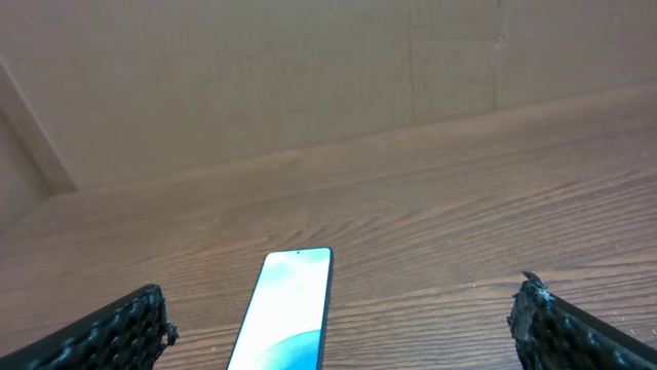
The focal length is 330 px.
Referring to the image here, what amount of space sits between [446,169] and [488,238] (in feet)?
0.48

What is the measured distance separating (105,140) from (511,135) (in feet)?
2.27

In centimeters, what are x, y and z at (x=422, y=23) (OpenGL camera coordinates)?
(14.9, 26.1, -53.2)

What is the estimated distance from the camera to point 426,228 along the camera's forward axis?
36.3 centimetres

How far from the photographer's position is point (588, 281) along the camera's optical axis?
272 millimetres

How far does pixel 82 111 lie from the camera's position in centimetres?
57.3

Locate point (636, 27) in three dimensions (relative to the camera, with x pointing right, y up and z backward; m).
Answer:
(0.511, 0.263, -0.551)

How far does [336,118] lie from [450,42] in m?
0.23

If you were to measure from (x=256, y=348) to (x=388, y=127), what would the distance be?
1.481 ft

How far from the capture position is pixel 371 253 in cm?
34.8

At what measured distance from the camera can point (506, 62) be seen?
0.57m

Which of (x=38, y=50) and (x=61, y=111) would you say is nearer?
(x=38, y=50)

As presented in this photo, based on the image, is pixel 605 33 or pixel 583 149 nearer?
pixel 583 149

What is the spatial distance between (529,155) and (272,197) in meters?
0.36

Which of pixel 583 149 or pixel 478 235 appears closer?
pixel 478 235

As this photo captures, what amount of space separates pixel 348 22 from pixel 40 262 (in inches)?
22.26

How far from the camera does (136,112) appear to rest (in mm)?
578

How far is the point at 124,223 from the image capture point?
50.2 cm

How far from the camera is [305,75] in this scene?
1.846ft

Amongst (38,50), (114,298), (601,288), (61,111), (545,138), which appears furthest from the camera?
(61,111)

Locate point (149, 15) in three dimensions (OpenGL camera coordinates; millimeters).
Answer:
(-278, 262, -510)

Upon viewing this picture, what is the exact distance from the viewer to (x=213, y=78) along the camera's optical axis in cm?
55.8

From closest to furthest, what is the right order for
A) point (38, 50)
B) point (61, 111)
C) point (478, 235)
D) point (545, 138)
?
1. point (478, 235)
2. point (545, 138)
3. point (38, 50)
4. point (61, 111)
